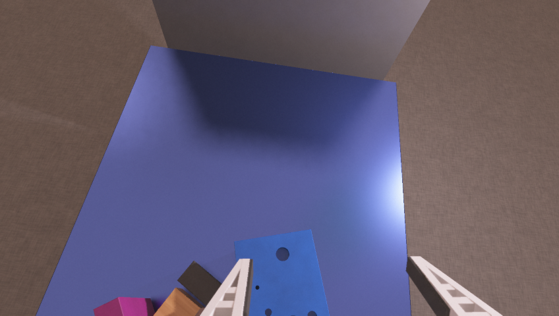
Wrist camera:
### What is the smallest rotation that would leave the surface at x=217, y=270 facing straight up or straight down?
roughly 0°

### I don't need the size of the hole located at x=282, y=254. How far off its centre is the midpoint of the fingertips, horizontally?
roughly 4.2 cm

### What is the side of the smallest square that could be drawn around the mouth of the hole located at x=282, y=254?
roughly 1.7 cm

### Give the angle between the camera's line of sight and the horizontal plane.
roughly 64°

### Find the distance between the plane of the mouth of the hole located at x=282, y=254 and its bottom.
roughly 0.8 cm

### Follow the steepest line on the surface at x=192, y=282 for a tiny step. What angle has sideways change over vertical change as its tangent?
roughly 90°

